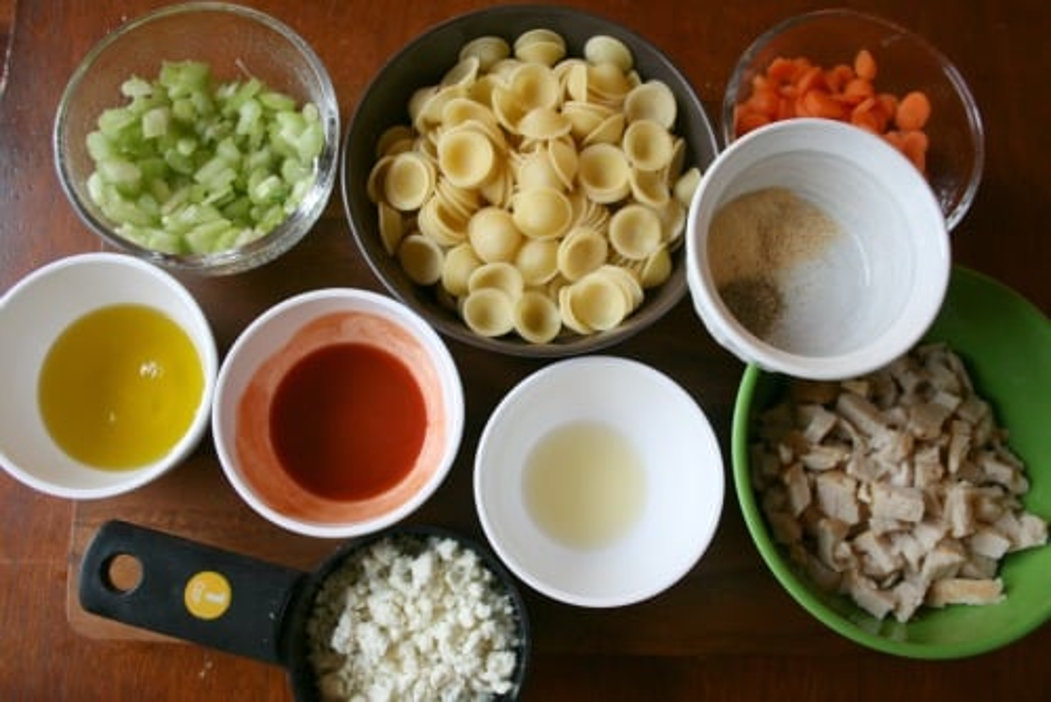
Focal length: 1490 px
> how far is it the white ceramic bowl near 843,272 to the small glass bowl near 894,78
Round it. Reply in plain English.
The vector from the white ceramic bowl near 843,272 to the small glass bowl near 894,78 has a length of 0.10 meters.
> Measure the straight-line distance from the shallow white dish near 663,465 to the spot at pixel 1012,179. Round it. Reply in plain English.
Taking depth into account, the shallow white dish near 663,465 and the spot at pixel 1012,179 are 0.18 meters apart.
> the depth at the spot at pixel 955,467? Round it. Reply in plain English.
The spot at pixel 955,467 sits 0.53 meters from the camera.
